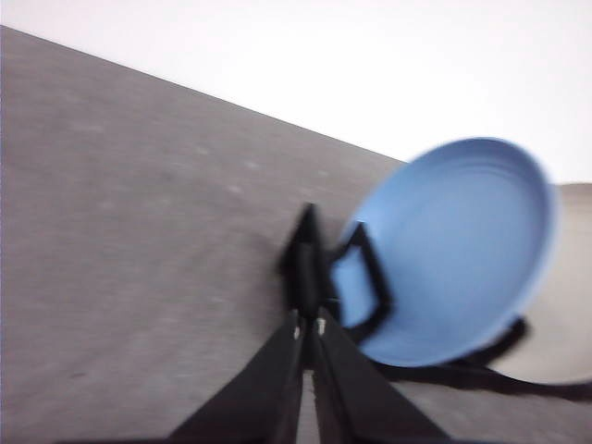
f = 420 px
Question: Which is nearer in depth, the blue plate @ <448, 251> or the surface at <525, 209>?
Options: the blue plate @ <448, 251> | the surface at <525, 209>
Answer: the surface at <525, 209>

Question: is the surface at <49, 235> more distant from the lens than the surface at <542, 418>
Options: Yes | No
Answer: No

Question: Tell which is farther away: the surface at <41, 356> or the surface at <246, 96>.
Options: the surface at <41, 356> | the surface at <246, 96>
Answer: the surface at <246, 96>

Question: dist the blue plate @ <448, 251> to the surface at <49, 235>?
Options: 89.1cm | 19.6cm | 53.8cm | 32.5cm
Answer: 32.5cm

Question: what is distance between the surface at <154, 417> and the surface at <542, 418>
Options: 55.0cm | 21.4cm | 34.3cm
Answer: 34.3cm

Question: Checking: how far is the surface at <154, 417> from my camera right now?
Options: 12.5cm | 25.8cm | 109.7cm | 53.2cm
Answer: 25.8cm

